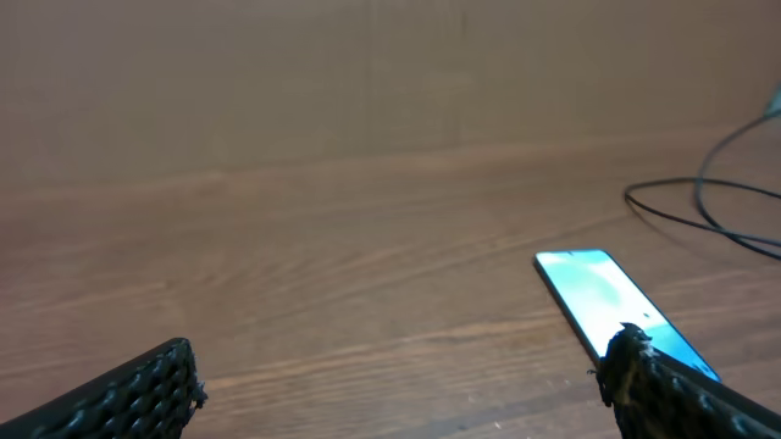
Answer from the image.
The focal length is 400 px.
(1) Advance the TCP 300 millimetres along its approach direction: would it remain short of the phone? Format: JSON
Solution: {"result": false}
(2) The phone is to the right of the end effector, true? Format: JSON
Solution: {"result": true}
